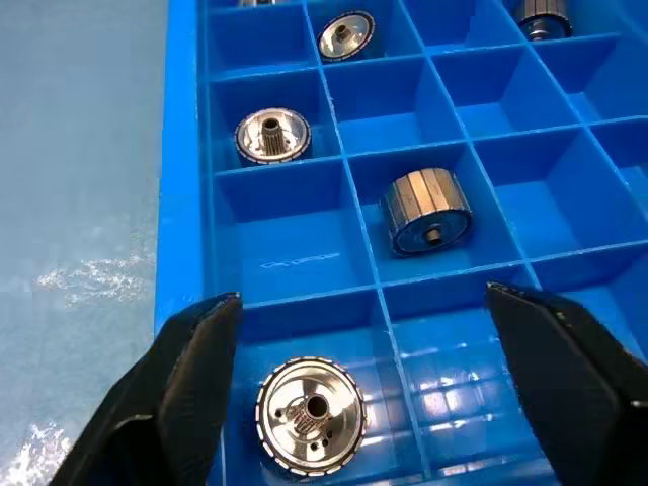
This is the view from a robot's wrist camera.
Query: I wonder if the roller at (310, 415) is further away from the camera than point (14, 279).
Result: Nope.
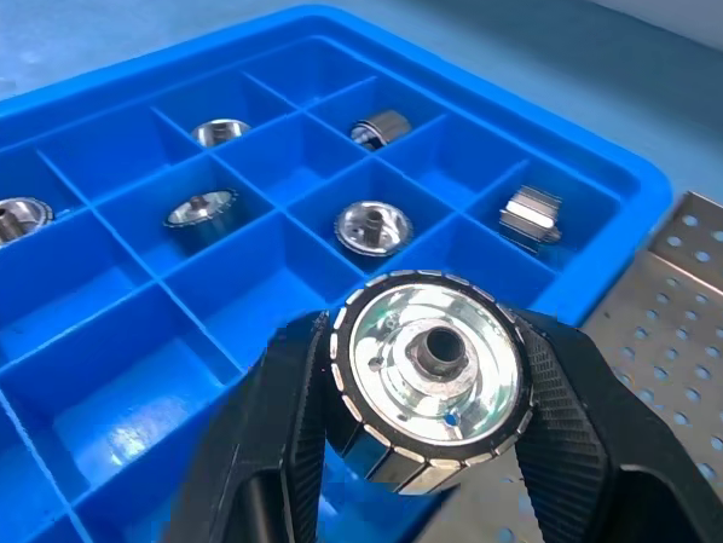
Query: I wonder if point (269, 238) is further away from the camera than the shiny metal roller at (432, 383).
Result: Yep.
